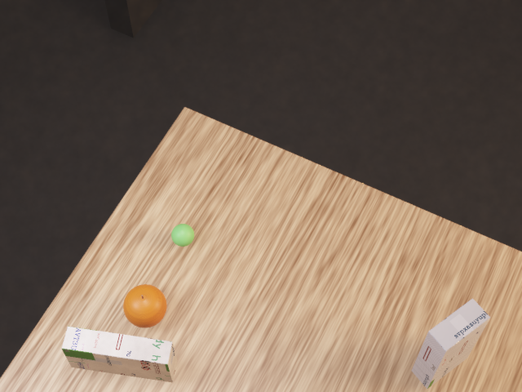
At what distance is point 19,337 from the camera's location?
243.4 cm

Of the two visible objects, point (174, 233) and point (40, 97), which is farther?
point (40, 97)

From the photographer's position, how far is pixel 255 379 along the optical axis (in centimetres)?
146.6

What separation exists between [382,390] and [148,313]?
1.299ft

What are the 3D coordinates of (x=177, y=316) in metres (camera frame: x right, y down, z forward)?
(-0.140, 0.201, 1.520)

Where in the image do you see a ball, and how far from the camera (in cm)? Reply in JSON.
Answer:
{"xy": [183, 234], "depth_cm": 155.4}

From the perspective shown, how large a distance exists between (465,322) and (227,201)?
1.640ft

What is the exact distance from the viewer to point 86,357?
141.9 centimetres

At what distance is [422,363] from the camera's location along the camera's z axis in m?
1.412

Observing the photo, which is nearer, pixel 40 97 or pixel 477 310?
pixel 477 310

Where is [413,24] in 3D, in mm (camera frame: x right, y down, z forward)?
(498, -563, 2975)

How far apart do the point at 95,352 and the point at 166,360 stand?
111 mm

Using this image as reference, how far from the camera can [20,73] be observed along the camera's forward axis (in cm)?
287.4

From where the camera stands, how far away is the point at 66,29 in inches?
116.68

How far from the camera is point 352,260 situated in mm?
1571

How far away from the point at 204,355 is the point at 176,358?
0.153 feet

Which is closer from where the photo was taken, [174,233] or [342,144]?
[174,233]

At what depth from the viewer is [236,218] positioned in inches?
63.50
